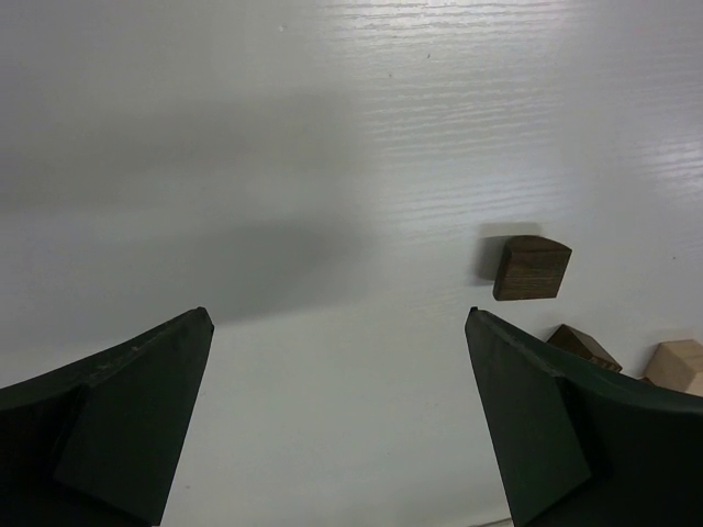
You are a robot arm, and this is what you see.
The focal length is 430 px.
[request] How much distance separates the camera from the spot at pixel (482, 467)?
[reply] 329 millimeters
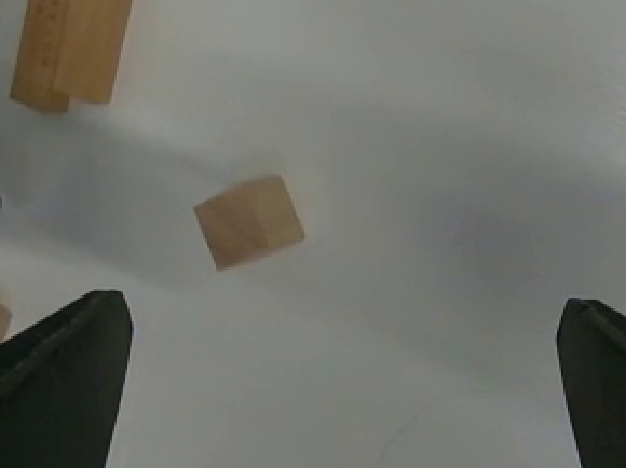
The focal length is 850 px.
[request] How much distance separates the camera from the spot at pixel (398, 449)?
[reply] 360 millimeters
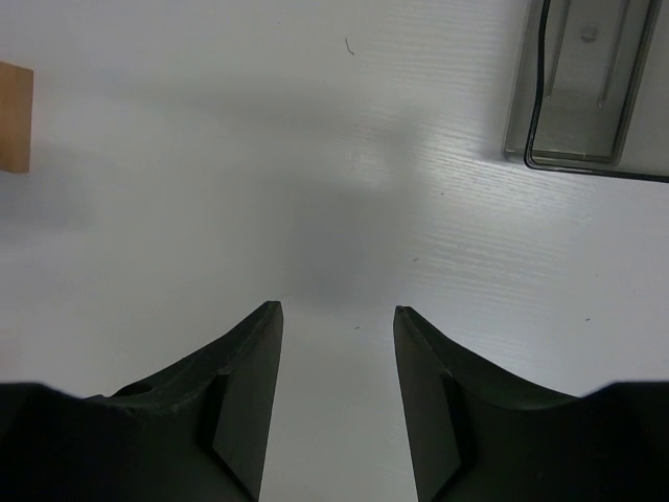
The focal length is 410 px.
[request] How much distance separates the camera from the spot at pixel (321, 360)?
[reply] 315 millimeters
